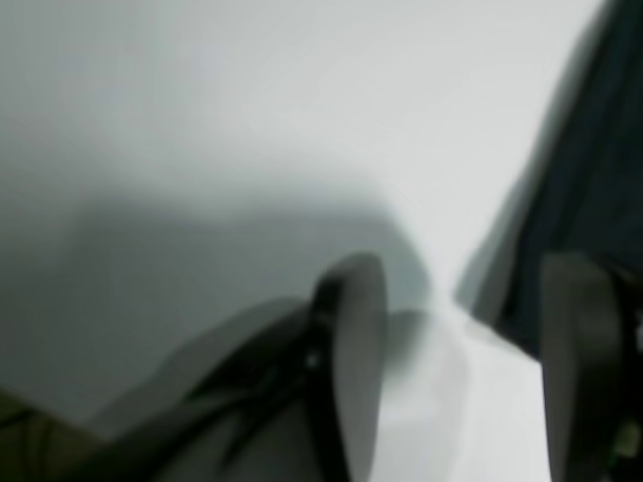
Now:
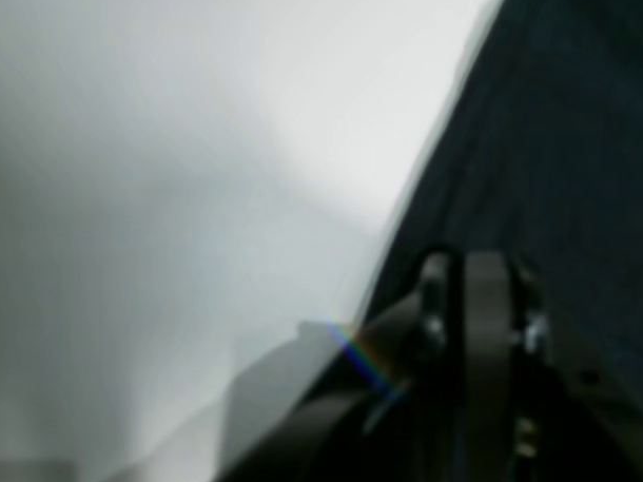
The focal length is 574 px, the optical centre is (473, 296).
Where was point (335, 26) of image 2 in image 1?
out of view
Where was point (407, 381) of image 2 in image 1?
on the gripper
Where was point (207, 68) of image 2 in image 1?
out of view
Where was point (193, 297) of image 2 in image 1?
out of view
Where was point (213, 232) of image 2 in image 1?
out of view
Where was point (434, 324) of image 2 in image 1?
on the gripper
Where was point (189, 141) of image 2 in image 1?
out of view
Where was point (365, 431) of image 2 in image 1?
on the gripper
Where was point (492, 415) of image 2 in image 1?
on the gripper
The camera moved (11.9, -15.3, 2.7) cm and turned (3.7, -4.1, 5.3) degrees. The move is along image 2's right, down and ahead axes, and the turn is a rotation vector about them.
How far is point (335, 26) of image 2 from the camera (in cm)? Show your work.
Same point in image 1: out of view, so can't triangulate
Depth by eye ≈ 20.6 cm
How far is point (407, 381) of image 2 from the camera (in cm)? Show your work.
Same point in image 1: it moves with the camera, so can't triangulate
Depth by eye ≈ 8.6 cm
